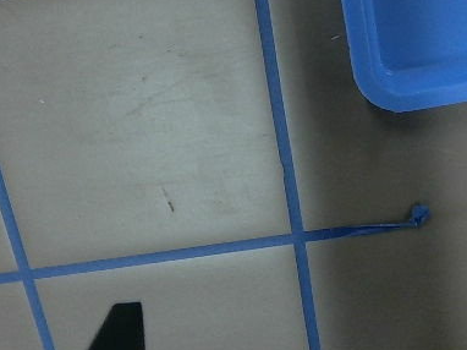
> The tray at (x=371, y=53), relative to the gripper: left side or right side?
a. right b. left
a.
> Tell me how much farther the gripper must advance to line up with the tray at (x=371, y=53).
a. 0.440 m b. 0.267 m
b.
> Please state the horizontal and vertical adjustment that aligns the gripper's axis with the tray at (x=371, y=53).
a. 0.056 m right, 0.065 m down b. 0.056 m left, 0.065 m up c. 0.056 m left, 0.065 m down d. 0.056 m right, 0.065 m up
d.
